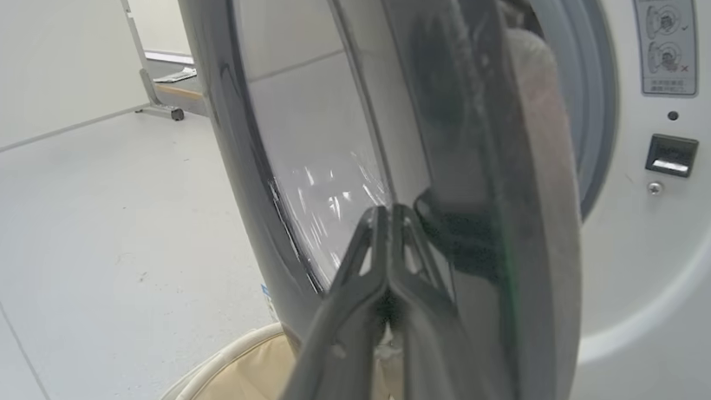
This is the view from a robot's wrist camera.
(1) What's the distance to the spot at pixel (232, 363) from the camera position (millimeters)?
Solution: Measured from the camera, the spot at pixel (232, 363) is 515 mm away.
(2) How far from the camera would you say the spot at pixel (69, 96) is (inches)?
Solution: From the lens, the spot at pixel (69, 96) is about 76.8 in away.
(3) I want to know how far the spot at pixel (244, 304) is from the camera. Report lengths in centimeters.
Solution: The camera sees the spot at pixel (244, 304) at a depth of 91.2 cm.
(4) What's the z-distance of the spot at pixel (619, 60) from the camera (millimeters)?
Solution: The range from the camera to the spot at pixel (619, 60) is 216 mm.
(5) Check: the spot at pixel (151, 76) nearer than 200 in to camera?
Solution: Yes
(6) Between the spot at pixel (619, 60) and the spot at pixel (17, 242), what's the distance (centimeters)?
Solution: The straight-line distance between the spot at pixel (619, 60) and the spot at pixel (17, 242) is 151.3 cm.
